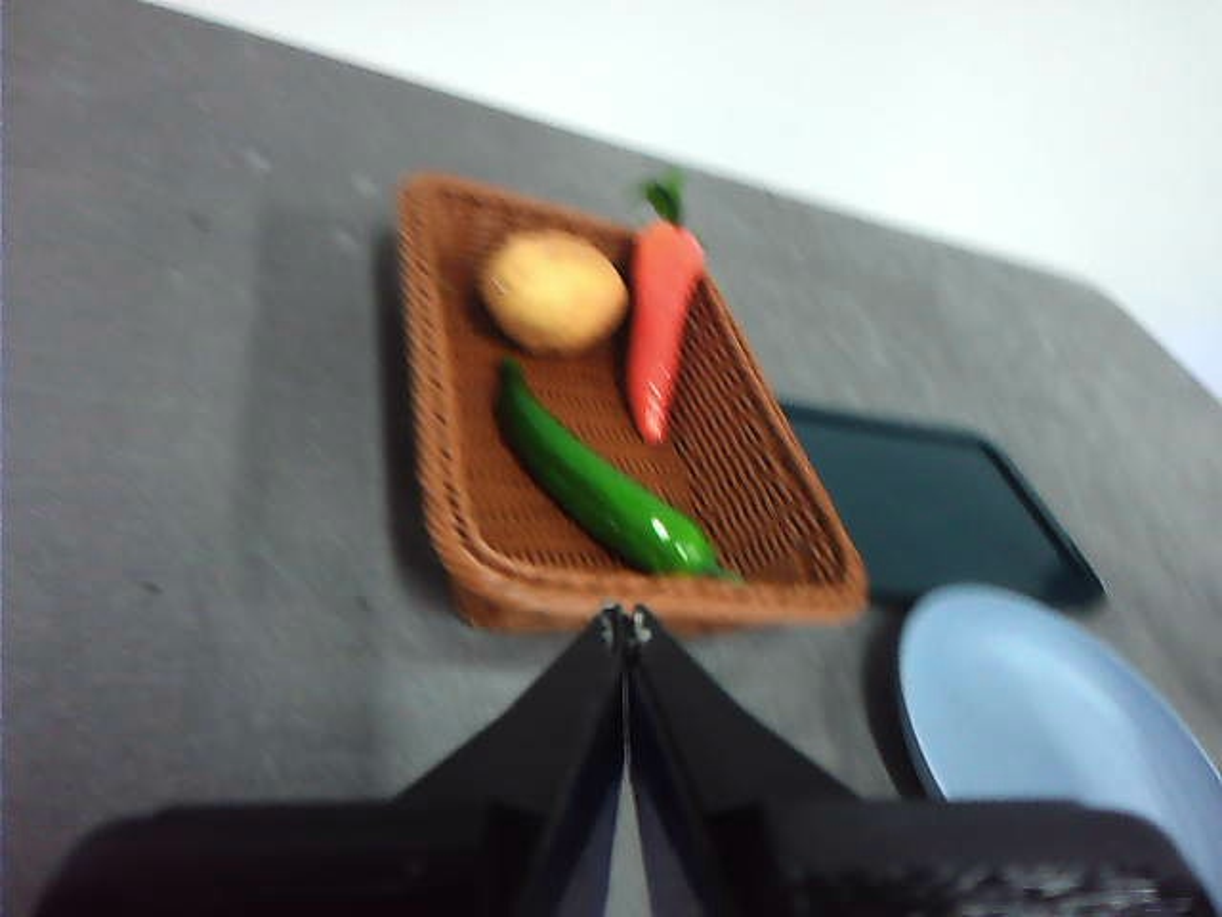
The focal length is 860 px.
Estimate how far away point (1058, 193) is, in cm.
98.1
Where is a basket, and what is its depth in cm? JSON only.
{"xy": [480, 575], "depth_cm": 28.9}
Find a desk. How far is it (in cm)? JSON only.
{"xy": [189, 478], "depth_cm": 34.1}
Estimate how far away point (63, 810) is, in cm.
24.6
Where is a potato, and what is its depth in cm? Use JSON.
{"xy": [552, 291], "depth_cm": 44.1}
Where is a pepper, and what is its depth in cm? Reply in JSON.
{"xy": [602, 491], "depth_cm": 38.1}
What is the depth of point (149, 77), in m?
0.530
